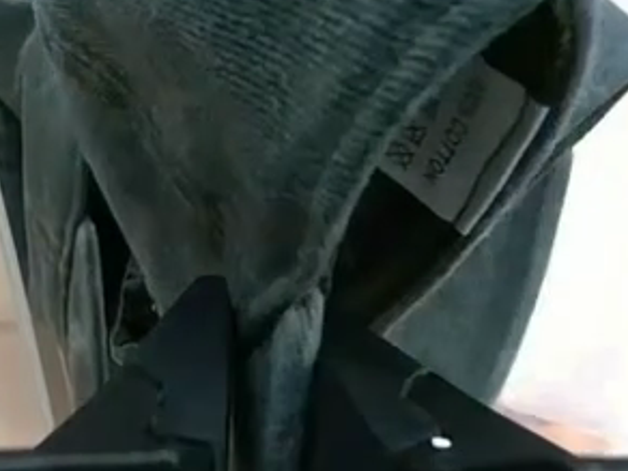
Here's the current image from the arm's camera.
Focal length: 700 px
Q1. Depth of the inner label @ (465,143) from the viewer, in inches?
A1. roughly 4 inches

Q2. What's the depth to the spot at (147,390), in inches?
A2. roughly 3 inches

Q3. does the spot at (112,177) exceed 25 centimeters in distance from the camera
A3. no

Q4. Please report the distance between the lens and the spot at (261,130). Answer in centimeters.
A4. roughly 9 centimeters

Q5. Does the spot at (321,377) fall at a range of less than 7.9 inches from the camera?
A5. yes

